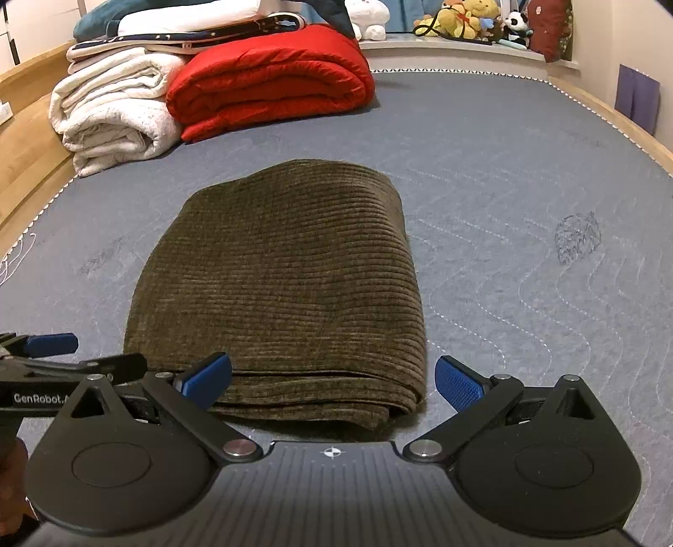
Depth estimate for the spot at pixel x=73, y=211, please. In cm, please. Roughly is fine. Format: JSON
Answer: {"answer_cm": 69}
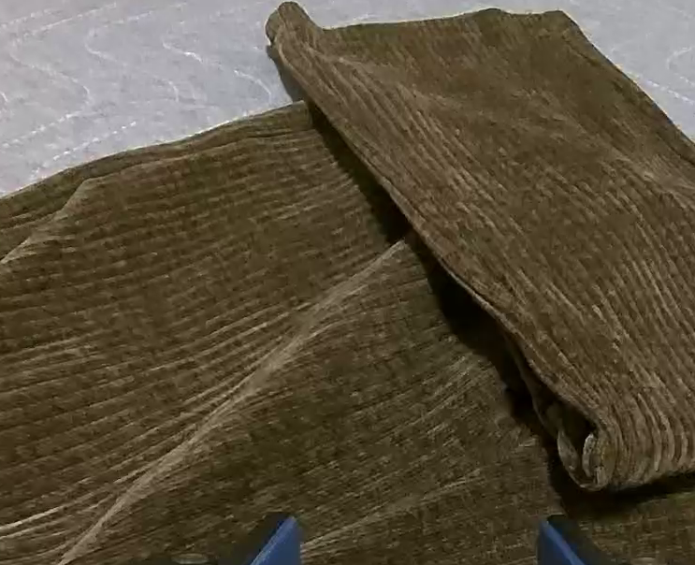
Depth estimate for the spot at pixel x=607, y=163, please. In cm, please. Roughly is fine. Format: JSON
Answer: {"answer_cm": 32}
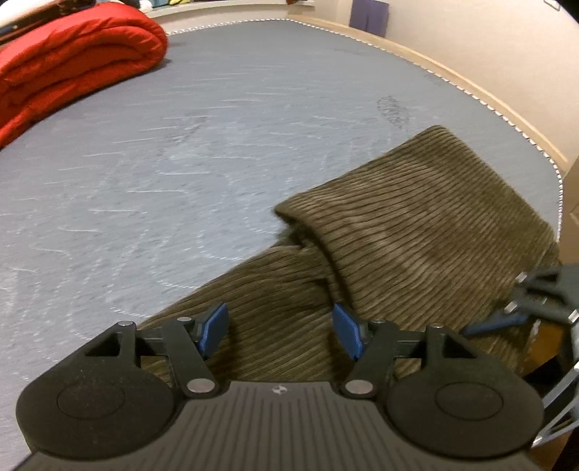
Depth estimate for the spot at pixel x=373, y=98, please. In cm, please. Roughly is fine. Format: JSON
Answer: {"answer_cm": 54}
